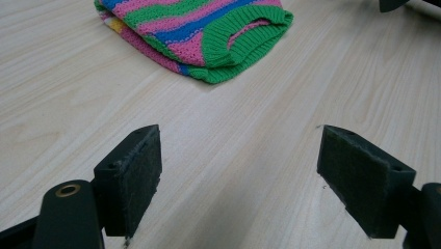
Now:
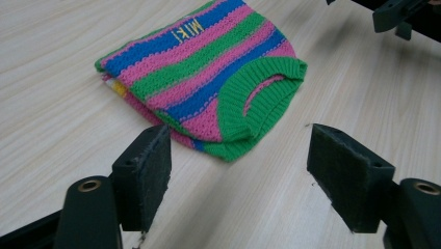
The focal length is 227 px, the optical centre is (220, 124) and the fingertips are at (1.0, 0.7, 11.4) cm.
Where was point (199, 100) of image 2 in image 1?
[186, 32]
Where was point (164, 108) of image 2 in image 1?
[153, 32]
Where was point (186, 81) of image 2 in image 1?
[175, 17]
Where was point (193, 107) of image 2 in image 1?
[180, 36]
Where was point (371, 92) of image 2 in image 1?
[357, 42]
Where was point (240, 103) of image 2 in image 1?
[224, 37]
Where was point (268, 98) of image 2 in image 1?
[253, 38]
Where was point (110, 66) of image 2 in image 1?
[107, 1]
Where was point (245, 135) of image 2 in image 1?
[227, 60]
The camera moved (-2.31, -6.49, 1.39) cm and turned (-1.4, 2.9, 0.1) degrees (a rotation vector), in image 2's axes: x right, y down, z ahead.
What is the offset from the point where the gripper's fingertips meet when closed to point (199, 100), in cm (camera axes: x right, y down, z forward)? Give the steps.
Match in image 1: (186, 32)
Lens distortion: small
Without the rotation = (186, 32) rotated by (1.4, -2.9, -0.1) degrees = (174, 25)
Parallax in y = 25 - 100 = -75 px
Pixels from centre = 25 - 124 = -99 px
Depth = (focal length * move down - pixels from centre * move ahead) / parallax = (227 * (-6.49) - (-99) * 1.39) / (-75) = (-1473.23 - (-137.61)) / (-75) = -1335.62 / (-75) = 17.8 cm
Right of the camera = (x - centre x) * depth / focal length = (199 - 220) * 17.8 / 227 = -1.6 cm
Down from the camera = (y - centre y) * depth / focal length = (100 - 124) * 17.8 / 227 = -1.9 cm
From the fingertips = (right, down, depth) - fingertips = (-1.6, -1.9, 17.8) - (1.0, 0.7, 11.4) = (-2.6, -2.6, 6.4) cm
Would the fingertips close on that exact spot? no
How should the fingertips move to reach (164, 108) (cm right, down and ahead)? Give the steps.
Match in image 1: (153, 32)
Lens distortion: small
Without the rotation = (153, 32) rotated by (1.4, -2.9, -0.1) degrees = (139, 24)
Parallax in y = 24 - 108 = -84 px
Pixels from centre = 24 - 124 = -100 px
Depth = (focal length * move down - pixels from centre * move ahead) / parallax = (227 * (-6.49) - (-100) * 1.39) / (-84) = (-1473.23 - (-139)) / (-84) = -1334.23 / (-84) = 15.9 cm
Right of the camera = (x - centre x) * depth / focal length = (164 - 220) * 15.9 / 227 = -3.9 cm
Down from the camera = (y - centre y) * depth / focal length = (108 - 124) * 15.9 / 227 = -1.1 cm
From the fingertips = (right, down, depth) - fingertips = (-3.9, -1.1, 15.9) - (1.0, 0.7, 11.4) = (-4.9, -1.8, 4.5) cm
Would the fingertips close on that exact spot? no
